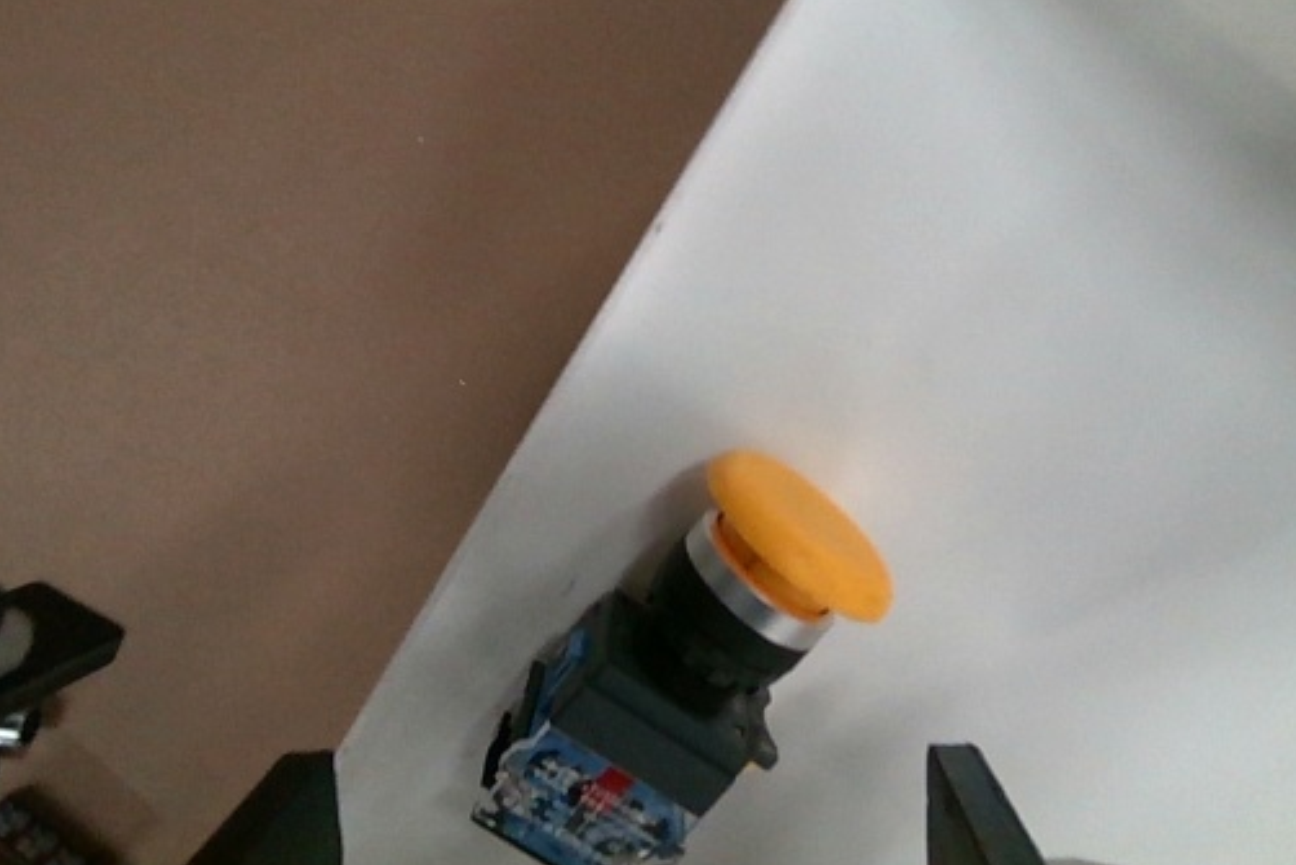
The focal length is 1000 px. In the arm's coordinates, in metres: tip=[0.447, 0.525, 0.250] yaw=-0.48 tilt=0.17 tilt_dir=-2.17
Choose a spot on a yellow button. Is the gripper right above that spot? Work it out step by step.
Yellow button: pixel (731, 670)
Spot straight below the gripper: (643, 687)
Gap right in the image ≈ 0.016 m
Gap up in the image ≈ -0.001 m
Image right, in the arm's axes = (cos(yaw), sin(yaw)) = (cos(-0.48), sin(-0.48)) = (0.887, -0.462)
Image up, in the arm's axes = (-sin(yaw), cos(yaw)) = (0.462, 0.887)
Move = gap right · image right + gap up · image up = 0.016 · (0.887, -0.462) + (-0.001) · (0.462, 0.887) = (0.014, -0.008) m
Target = tip + move = (0.447, 0.525) + (0.014, -0.008) = (0.461, 0.517) m
Distance to move = √(0.014² + (-0.008)²) = 0.016 m
Lined up (within 0.02 m)? 0.016 < 0.02, so yes
